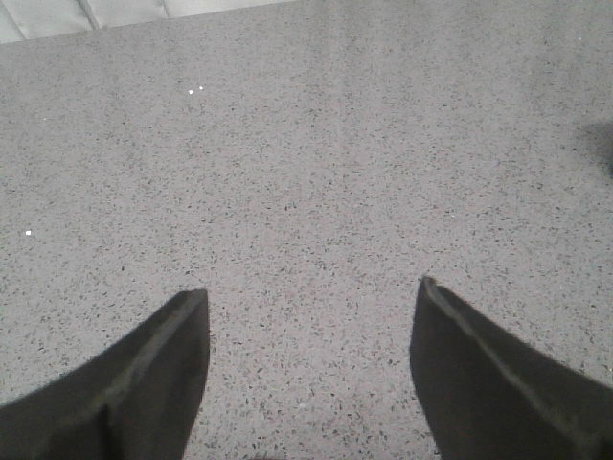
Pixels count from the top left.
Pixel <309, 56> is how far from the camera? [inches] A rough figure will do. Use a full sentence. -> Along the camera's viewing axis, pixel <309, 56> is 21in out.
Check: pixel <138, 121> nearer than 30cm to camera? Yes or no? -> No
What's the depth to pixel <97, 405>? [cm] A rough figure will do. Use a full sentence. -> The depth of pixel <97, 405> is 7cm.
